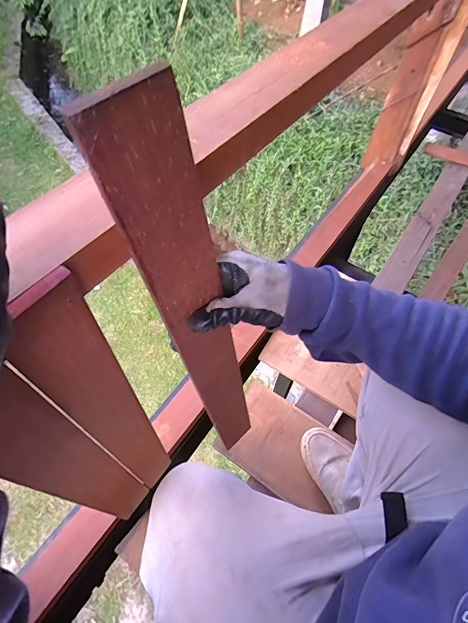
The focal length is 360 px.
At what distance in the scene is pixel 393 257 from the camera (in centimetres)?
115.3

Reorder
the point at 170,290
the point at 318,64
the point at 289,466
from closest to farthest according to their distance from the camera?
the point at 170,290 < the point at 318,64 < the point at 289,466

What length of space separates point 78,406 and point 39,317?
126mm

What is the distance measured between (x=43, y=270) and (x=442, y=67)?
135.8cm

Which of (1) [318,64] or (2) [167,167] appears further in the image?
(1) [318,64]

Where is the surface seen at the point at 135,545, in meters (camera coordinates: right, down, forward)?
(-0.188, 0.449, 0.686)

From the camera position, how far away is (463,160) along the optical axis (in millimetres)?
1517

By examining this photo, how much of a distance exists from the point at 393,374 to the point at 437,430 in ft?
0.38

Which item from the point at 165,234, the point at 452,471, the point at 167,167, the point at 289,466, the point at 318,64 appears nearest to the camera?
the point at 167,167

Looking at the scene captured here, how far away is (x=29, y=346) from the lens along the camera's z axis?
0.799ft

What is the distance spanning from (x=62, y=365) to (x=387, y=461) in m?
0.40

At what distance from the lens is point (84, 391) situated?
327 millimetres

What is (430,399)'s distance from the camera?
37.9 centimetres

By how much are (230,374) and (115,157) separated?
34.9cm

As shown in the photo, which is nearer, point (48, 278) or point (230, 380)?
point (48, 278)

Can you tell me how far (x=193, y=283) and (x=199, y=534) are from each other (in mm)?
343

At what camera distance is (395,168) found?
137.9 cm

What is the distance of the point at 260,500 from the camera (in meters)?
0.49

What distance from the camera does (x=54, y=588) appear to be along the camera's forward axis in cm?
66.2

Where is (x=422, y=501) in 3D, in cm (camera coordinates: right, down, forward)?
(21.6, 21.8, 41.0)

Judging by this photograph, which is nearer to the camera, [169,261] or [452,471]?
[169,261]

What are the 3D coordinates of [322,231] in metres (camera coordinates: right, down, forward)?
(0.286, -0.257, 1.150)

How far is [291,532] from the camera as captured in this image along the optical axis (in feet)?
1.45
